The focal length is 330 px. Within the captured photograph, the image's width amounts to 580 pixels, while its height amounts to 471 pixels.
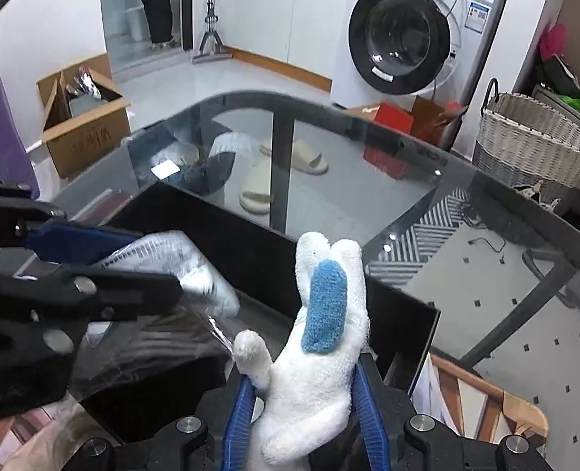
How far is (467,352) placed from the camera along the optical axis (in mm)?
213

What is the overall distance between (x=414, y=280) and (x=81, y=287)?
0.250 m

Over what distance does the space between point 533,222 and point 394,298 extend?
1.093 feet

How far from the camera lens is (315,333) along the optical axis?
10.4 centimetres

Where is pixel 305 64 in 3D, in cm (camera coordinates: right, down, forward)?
(7.0, -93.2, 157.8)

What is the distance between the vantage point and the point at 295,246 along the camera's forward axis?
0.500ft

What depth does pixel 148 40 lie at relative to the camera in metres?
2.385

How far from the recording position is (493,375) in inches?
7.72

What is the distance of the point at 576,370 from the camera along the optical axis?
0.650ft

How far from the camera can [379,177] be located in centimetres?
37.3

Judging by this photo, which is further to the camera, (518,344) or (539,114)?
(539,114)

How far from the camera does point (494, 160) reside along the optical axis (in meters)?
0.801

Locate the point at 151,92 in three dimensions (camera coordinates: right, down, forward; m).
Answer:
(-0.752, -0.804, 1.542)

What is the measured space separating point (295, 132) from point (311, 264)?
0.345 meters

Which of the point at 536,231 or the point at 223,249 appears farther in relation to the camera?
the point at 536,231

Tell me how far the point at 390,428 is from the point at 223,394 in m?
0.051

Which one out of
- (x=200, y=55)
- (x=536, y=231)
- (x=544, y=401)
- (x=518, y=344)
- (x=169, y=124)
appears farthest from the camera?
(x=200, y=55)

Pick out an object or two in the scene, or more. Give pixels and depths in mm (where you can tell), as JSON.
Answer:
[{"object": "glass table", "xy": [527, 246]}, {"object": "pouch", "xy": [179, 256], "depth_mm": 139}, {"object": "washing machine", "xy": [411, 30], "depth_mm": 1014}, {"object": "white plush rabbit", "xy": [316, 367], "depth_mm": 102}, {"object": "wicker basket", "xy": [532, 140], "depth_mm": 670}]
